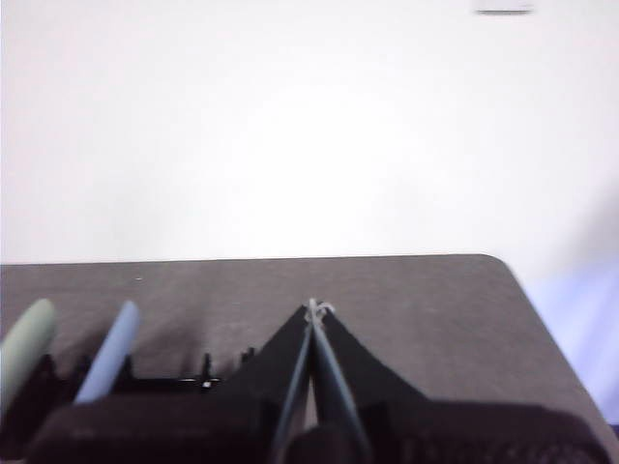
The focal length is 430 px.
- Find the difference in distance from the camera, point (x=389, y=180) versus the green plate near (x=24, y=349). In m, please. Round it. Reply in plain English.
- Roughly 0.31m farther from the camera.
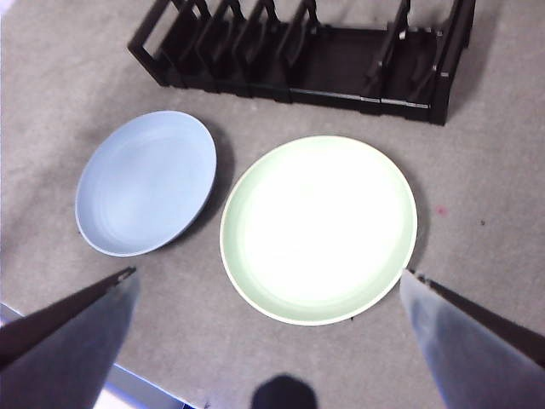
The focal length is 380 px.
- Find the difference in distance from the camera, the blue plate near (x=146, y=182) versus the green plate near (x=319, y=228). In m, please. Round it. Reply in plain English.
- Roughly 0.09m farther from the camera.
